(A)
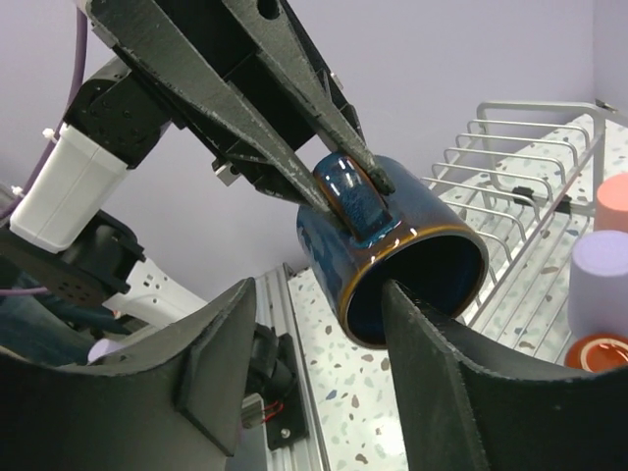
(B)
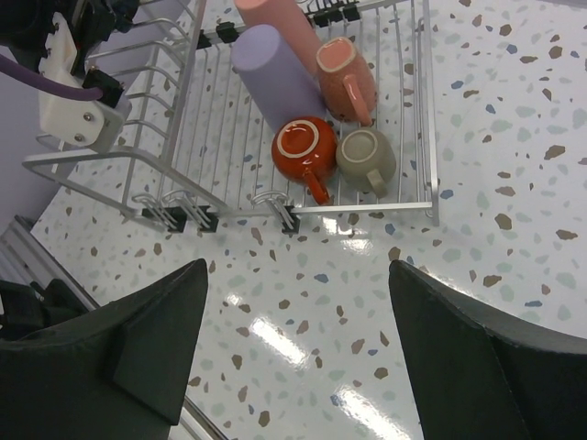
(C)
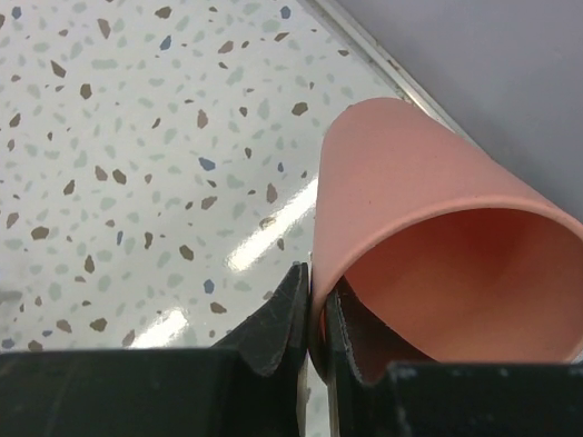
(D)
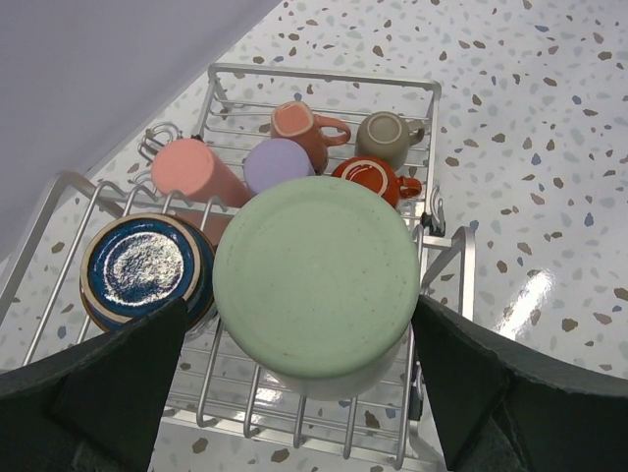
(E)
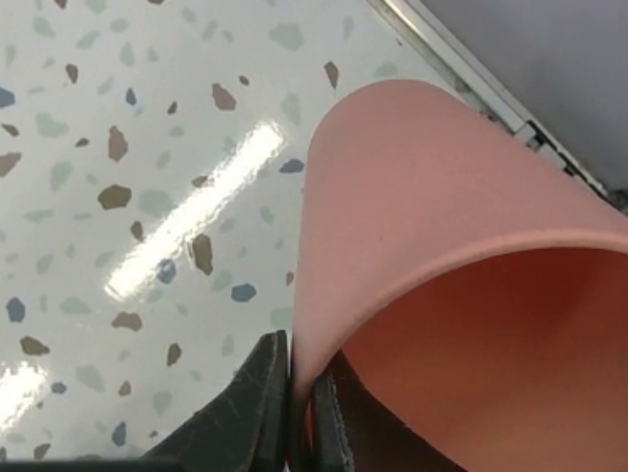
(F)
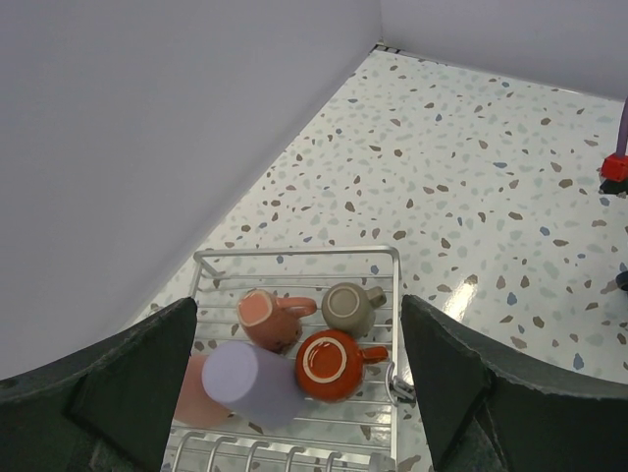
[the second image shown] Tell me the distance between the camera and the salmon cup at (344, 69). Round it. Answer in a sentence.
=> The distance from the camera to the salmon cup at (344, 69) comes out to 0.39 metres.
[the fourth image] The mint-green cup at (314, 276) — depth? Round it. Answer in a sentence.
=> From where the picture was taken, the mint-green cup at (314, 276) is about 0.11 metres away.
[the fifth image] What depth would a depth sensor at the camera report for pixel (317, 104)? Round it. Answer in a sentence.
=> The camera is separated from pixel (317, 104) by 0.44 metres.
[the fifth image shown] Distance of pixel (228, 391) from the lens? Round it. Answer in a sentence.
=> Pixel (228, 391) has a depth from the camera of 0.11 metres.
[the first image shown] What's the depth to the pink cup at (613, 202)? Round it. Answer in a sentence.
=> The distance from the camera to the pink cup at (613, 202) comes out to 0.41 metres.
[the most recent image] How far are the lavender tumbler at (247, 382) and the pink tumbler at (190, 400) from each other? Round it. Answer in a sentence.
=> Measured in 3D, the distance from the lavender tumbler at (247, 382) to the pink tumbler at (190, 400) is 0.09 metres.
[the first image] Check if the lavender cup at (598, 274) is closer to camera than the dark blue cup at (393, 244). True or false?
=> false
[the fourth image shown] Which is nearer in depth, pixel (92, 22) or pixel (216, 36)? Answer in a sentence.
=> For pixel (92, 22) versus pixel (216, 36), closer to the camera is pixel (92, 22).
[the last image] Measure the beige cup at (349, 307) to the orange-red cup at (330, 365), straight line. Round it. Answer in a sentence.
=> As the crow flies, the beige cup at (349, 307) to the orange-red cup at (330, 365) is 0.07 metres.
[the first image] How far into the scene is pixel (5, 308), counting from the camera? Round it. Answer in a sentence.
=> The range from the camera to pixel (5, 308) is 1.49 metres.
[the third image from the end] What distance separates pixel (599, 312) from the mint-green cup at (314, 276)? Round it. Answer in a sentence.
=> The mint-green cup at (314, 276) lies at a distance from pixel (599, 312) of about 0.48 metres.
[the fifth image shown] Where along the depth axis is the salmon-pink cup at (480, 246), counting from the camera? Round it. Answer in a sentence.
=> From the look of it, the salmon-pink cup at (480, 246) is 0.10 metres from the camera.
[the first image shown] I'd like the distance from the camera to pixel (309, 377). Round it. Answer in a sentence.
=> Along the camera's viewing axis, pixel (309, 377) is 0.66 metres out.
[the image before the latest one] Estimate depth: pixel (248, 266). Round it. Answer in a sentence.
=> The range from the camera to pixel (248, 266) is 0.43 metres.
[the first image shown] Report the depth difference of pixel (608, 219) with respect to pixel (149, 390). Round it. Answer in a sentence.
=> How much farther pixel (608, 219) is than pixel (149, 390) from the camera: 0.36 metres.
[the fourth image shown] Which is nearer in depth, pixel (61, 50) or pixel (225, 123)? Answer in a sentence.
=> Of pixel (61, 50) and pixel (225, 123), nearest the camera position is pixel (61, 50).
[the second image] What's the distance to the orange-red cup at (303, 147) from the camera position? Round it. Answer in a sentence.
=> Measured from the camera, the orange-red cup at (303, 147) is 0.41 metres away.
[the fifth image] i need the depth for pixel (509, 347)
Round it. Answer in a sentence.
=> Pixel (509, 347) lies at roughly 0.18 metres from the camera.
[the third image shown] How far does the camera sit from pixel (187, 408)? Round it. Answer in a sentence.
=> The distance from the camera to pixel (187, 408) is 0.03 metres.
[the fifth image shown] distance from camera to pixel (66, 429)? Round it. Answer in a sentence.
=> The depth of pixel (66, 429) is 0.42 metres.
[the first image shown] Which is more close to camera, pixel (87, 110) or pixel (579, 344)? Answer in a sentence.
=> Of pixel (87, 110) and pixel (579, 344), the shallower in depth is pixel (87, 110).
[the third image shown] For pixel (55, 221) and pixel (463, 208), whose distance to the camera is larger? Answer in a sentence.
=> From the camera's viewpoint, the farther of pixel (55, 221) and pixel (463, 208) is pixel (55, 221).
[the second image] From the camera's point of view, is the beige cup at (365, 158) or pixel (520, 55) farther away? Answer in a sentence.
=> When pixel (520, 55) and the beige cup at (365, 158) are compared by camera distance, the farther is pixel (520, 55).
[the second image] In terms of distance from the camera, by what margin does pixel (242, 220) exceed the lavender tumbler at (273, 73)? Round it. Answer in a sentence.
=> The distance from the camera to pixel (242, 220) minus the distance to the lavender tumbler at (273, 73) comes out to 0.14 metres.
